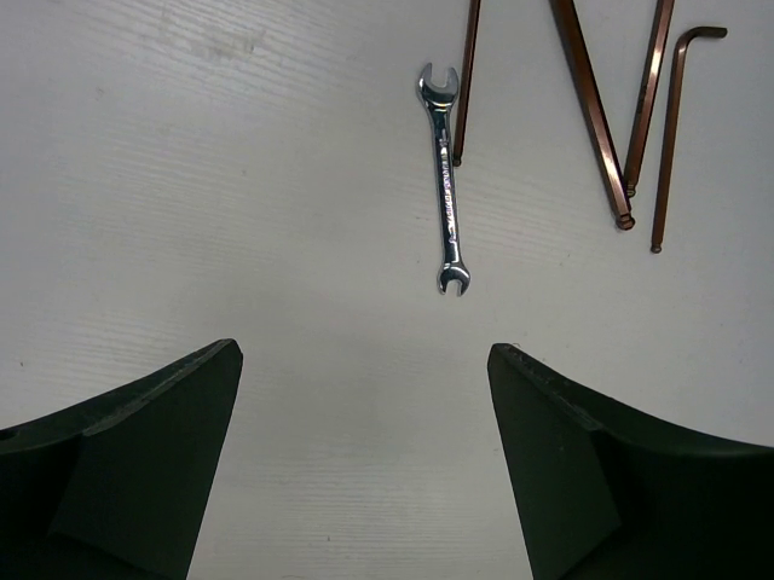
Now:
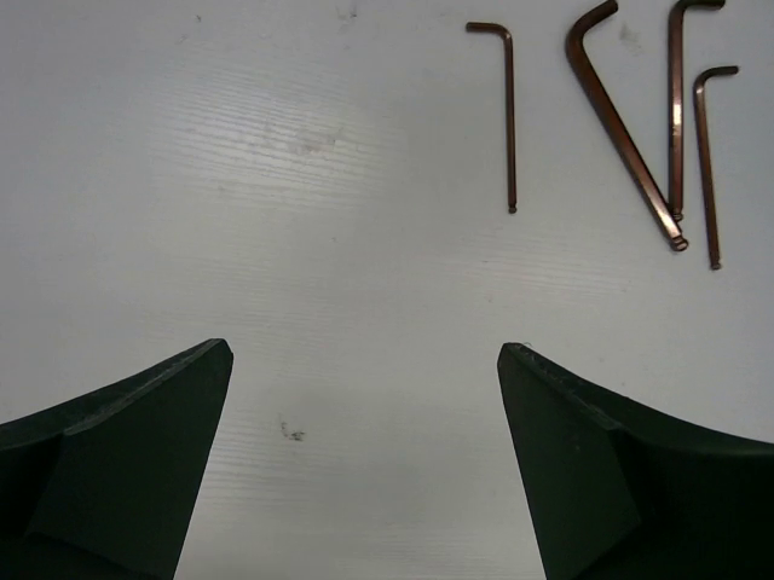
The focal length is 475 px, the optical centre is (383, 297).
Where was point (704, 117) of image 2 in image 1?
[680, 83]
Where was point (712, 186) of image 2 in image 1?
[671, 163]
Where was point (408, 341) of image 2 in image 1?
[321, 298]
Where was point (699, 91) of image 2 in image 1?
[681, 51]
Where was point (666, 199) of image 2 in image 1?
[622, 172]
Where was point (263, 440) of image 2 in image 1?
hidden
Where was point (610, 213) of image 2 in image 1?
[561, 179]
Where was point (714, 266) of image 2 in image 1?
[654, 249]
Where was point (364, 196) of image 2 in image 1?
[284, 123]
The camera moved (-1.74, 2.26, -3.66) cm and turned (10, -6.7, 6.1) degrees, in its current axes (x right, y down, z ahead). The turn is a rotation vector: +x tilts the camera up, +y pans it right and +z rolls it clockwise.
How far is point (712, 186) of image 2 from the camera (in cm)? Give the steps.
Match in image 1: (671, 163)
Lens distortion: small
With the camera's turn undone = (671, 163) rotated by (-10, 6.7, -6.1) degrees = (726, 208)
Parallax in y = 208 - 186 = 22 px
Pixels from centre = 208 - 297 = -89 px
Depth = (focal length × move down - pixels from centre × move ahead) / parallax = (475 × 2.26 - (-89) × (-3.66)) / 22 = (1073.5 - 325.74) / 22 = 747.76 / 22 = 34.0 cm
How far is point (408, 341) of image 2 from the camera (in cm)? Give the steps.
Match in image 1: (321, 298)
Lens distortion: small
With the camera's turn undone = (321, 298) rotated by (-10, 6.7, -6.1) degrees = (381, 385)
Parallax in y = 385 - 341 = 44 px
Pixels from centre = 385 - 297 = 88 px
Depth = (focal length × move down - pixels from centre × move ahead) / parallax = (475 × 2.26 - 88 × (-3.66)) / 44 = (1073.5 - (-322.08)) / 44 = 1395.58 / 44 = 31.7 cm
